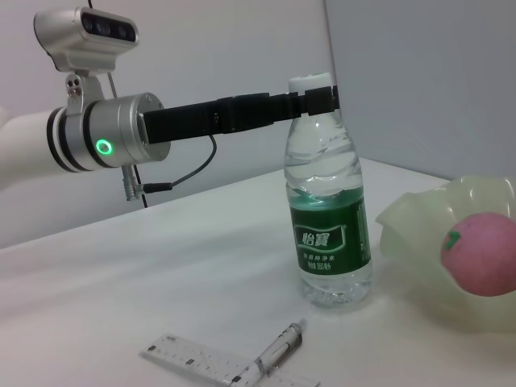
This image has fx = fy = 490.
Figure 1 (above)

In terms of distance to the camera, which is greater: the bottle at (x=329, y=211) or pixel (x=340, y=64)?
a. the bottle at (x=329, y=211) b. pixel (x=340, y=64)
b
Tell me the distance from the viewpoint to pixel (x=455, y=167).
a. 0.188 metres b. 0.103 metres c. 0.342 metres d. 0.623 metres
d
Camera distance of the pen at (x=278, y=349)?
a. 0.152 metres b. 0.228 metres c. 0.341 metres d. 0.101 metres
c
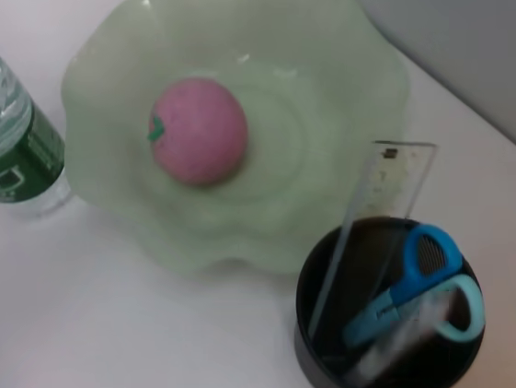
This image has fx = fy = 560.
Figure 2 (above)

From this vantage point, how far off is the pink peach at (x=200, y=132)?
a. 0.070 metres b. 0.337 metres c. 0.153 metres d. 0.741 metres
b
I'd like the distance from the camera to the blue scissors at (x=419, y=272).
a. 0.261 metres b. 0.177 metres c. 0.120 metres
a
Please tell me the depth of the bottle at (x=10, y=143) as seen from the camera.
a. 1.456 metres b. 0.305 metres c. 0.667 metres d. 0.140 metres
b
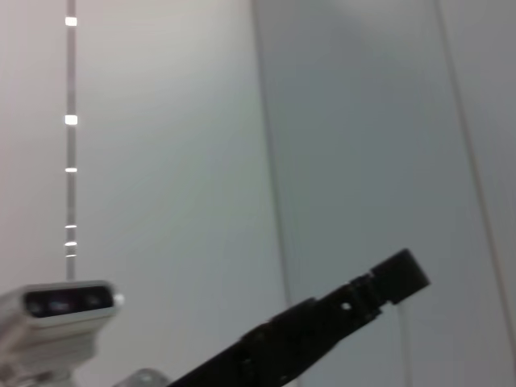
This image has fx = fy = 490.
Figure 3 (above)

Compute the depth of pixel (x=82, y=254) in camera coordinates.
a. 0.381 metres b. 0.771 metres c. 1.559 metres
b
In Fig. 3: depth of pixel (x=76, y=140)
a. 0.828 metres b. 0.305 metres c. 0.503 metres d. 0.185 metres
a
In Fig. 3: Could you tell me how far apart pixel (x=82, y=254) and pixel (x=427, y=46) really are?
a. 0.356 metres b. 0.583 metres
b
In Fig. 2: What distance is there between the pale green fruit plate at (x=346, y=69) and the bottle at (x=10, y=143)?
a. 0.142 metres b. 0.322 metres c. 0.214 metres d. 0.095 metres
c
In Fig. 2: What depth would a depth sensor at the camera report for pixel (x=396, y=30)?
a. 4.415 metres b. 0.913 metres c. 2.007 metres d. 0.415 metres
d
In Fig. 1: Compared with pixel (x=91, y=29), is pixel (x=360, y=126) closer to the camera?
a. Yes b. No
b
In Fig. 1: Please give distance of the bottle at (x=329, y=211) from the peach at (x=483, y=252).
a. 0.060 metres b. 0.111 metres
b
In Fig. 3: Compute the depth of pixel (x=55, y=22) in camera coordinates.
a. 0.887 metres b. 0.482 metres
a
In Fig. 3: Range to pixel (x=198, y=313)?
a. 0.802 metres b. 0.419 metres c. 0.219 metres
a
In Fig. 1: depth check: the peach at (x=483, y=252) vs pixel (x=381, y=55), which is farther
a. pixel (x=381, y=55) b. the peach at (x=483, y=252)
a
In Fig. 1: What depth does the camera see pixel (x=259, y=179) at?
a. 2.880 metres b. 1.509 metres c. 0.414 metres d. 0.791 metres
d
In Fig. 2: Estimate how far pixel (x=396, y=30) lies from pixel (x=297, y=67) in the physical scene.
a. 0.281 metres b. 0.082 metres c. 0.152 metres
b
